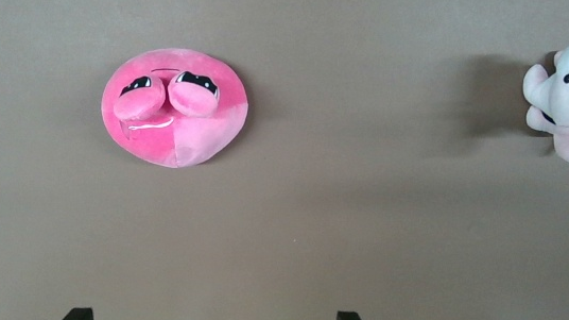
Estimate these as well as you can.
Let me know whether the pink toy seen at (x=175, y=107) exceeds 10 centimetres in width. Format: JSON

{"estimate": true}

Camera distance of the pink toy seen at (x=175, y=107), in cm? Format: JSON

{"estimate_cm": 45.1}

